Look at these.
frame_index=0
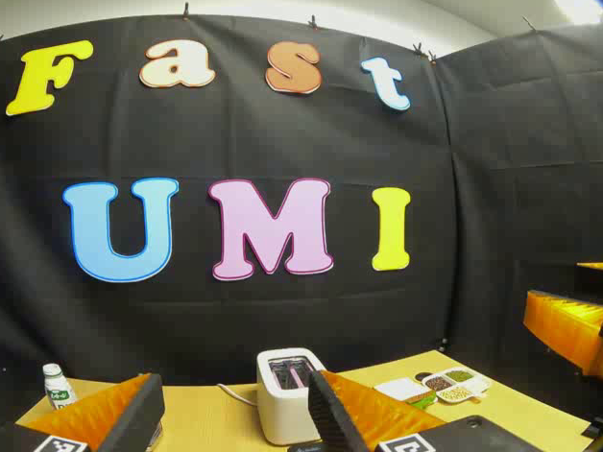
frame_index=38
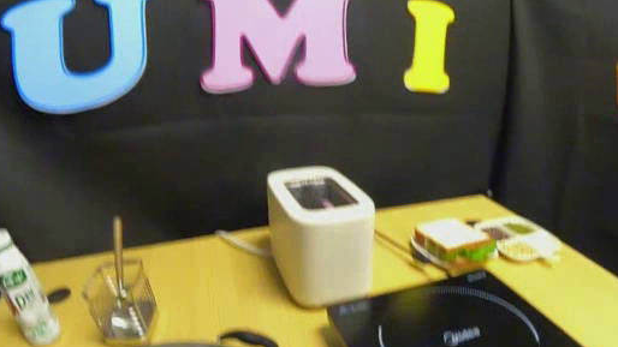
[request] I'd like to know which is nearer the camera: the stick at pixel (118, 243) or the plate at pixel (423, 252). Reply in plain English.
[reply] The closer one is the stick.
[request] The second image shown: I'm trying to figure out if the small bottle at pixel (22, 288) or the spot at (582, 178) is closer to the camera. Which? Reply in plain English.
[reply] Closer: the small bottle at pixel (22, 288)
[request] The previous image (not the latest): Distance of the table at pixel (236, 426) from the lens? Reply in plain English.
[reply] 0.522m.
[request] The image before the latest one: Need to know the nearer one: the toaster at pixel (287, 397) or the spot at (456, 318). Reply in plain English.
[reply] The toaster at pixel (287, 397).
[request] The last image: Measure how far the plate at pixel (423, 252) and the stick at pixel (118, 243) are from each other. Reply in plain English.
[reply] They're about 0.537m apart.
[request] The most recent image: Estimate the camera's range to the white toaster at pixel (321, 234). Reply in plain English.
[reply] I'd say 0.495m.
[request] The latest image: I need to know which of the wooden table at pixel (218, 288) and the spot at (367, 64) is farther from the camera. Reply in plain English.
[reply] I'd go with the spot at (367, 64).
